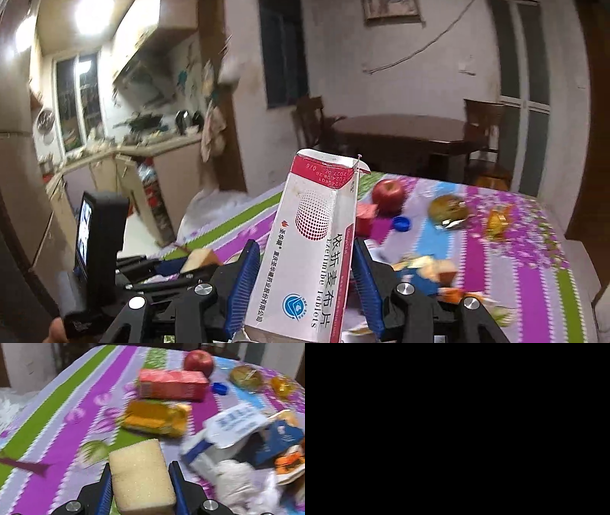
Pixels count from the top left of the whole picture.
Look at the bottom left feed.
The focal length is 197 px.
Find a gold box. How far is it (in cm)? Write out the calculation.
Location: (156, 418)
Endpoints: (123, 414), (187, 421)
Size in the image = sqrt((187 - 123)^2 + (421 - 414)^2) = 64 px
True size: about 9.9 cm
Depth = focal length * true size / size in the image = 197 * 9.9 / 64 = 30.5 cm
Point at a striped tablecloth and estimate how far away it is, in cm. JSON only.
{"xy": [64, 418], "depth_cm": 30.6}
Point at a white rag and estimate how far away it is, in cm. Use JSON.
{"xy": [233, 482], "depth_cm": 17.6}
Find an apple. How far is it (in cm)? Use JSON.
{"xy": [198, 362], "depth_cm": 42.2}
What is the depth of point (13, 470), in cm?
21.1
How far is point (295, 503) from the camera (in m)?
0.184
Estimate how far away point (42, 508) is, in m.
0.176
